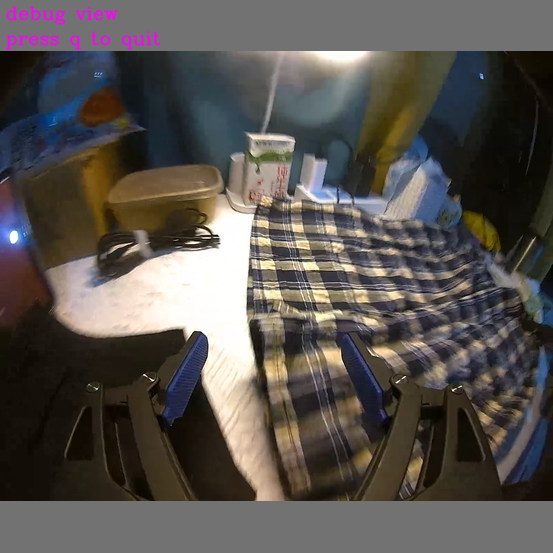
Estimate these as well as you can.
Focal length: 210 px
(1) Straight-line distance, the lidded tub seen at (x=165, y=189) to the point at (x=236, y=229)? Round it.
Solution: They're about 11 cm apart.
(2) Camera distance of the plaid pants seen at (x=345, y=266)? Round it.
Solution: I'd say 25 cm.
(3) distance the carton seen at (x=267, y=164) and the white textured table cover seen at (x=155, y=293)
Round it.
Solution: They're about 22 cm apart.
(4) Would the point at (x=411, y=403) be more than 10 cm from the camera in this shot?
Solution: No.
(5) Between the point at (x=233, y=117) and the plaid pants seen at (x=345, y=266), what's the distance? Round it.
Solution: Looks like 27 cm.
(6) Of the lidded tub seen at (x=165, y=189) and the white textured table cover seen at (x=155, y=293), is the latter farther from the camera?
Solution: No.
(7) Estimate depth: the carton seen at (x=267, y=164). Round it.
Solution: Around 26 cm.
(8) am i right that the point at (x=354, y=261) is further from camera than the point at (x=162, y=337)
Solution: Yes.
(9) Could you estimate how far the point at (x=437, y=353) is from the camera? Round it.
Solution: About 15 cm.
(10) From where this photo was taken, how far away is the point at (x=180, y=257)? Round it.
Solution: It's 22 cm away.
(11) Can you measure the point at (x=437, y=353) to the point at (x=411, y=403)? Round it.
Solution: I get 14 cm.
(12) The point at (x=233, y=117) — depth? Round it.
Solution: The depth is 25 cm.
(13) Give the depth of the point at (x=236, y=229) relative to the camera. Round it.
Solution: Approximately 28 cm.
